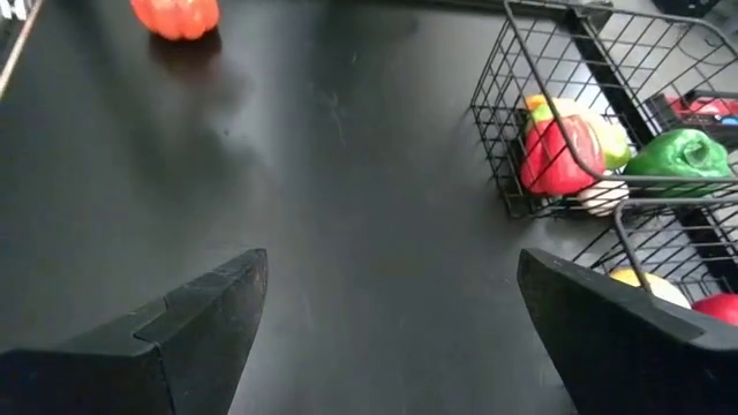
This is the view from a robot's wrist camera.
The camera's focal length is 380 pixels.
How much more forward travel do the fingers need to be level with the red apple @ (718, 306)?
About 7 in.
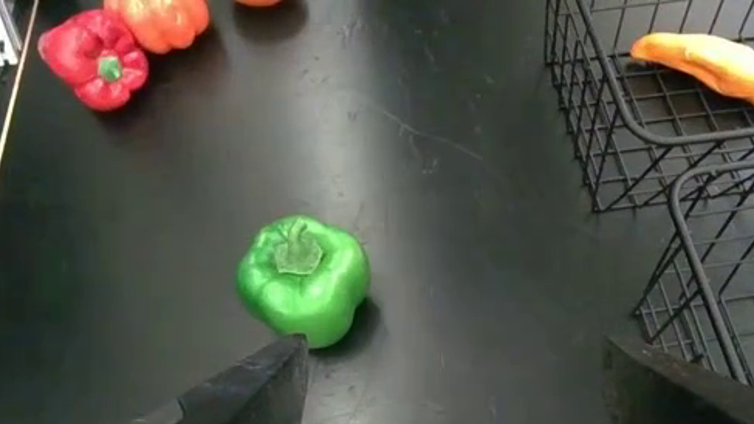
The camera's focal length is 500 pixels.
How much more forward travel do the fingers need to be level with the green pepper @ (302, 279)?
About 7 in.
